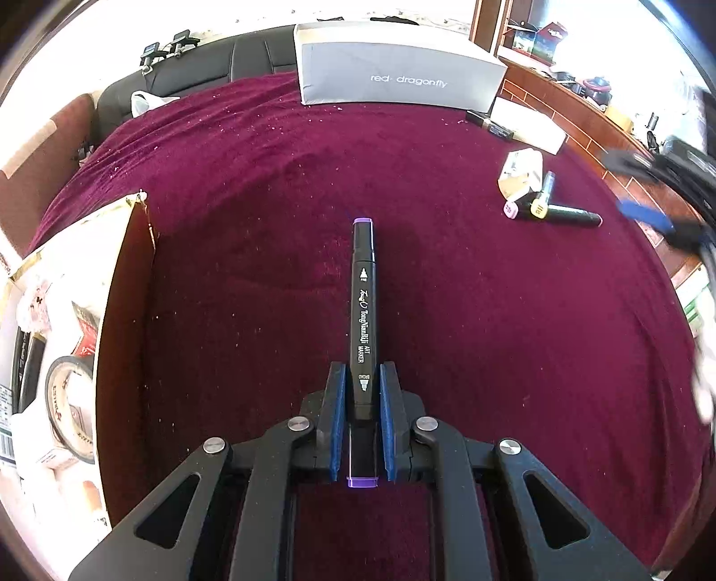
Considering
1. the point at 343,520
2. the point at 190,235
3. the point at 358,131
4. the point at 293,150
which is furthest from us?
the point at 358,131

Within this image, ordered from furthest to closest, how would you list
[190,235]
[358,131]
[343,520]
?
[358,131]
[190,235]
[343,520]

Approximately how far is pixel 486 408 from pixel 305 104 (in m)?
0.38

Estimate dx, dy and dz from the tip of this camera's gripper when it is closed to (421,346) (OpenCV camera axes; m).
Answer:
(0.032, -0.013, 0.006)

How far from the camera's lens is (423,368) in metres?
0.13

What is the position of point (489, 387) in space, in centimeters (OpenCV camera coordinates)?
(6.8, 4.4, 12.6)

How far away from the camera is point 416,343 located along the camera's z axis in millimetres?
137

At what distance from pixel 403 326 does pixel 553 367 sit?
0.323 feet

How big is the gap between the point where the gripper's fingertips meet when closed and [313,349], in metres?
0.03

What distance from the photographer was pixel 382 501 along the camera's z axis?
9.7cm

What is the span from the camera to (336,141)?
0.23 meters

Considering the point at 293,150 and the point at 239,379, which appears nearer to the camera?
the point at 239,379

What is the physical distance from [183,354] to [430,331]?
13.3 cm

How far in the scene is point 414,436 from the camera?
73mm

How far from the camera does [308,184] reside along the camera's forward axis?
196mm

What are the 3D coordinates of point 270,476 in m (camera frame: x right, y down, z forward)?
(-0.021, 0.041, 0.054)

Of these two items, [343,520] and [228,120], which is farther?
[228,120]

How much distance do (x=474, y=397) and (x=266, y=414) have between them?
3.98 inches

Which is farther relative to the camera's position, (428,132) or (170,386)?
(428,132)

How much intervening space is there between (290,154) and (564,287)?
0.835 ft

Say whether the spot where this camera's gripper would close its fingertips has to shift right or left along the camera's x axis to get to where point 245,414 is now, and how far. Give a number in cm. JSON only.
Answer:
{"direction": "left", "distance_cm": 5.2}

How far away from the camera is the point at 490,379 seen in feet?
0.42

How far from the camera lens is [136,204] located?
0.13 metres

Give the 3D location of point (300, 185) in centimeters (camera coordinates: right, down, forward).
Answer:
(-4.5, -9.1, 19.5)

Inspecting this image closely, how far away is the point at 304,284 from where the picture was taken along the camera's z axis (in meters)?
0.15

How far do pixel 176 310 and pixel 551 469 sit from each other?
232 mm

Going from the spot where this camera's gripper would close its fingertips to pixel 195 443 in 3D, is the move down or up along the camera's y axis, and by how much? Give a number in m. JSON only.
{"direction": "down", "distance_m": 0.033}
